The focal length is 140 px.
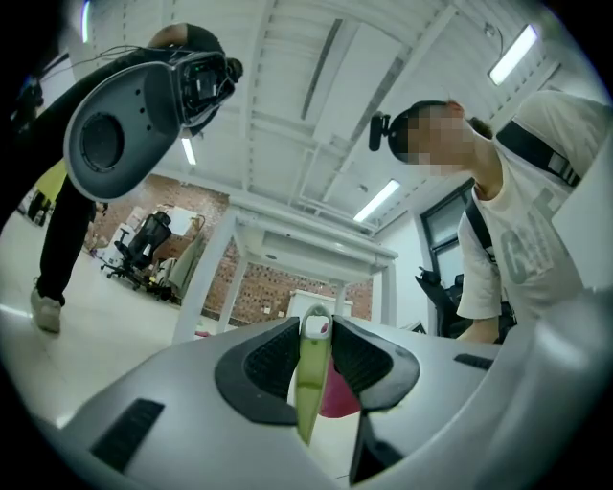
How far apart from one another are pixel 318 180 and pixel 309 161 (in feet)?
1.57

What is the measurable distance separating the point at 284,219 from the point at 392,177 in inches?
109.75

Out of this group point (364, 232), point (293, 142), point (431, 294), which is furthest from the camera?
point (364, 232)

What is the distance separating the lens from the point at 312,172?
272.5 centimetres

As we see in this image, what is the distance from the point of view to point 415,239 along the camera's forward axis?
2442mm

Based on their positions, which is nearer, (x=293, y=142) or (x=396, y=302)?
(x=396, y=302)

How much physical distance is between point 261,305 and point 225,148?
124.52 inches

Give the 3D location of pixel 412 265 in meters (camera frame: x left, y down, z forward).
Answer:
(-1.827, 0.374, 2.352)

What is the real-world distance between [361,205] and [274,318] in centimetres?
300.0

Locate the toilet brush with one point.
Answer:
[306,402]

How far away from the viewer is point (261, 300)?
237.7 cm

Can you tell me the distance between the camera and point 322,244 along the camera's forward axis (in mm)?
586

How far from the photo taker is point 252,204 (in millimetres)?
527

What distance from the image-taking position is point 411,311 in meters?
2.05

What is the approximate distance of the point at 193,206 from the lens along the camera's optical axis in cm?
258.3

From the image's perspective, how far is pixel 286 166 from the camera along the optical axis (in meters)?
2.68

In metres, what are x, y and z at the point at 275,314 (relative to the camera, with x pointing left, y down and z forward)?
(0.652, 1.211, 2.353)

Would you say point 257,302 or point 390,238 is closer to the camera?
point 257,302
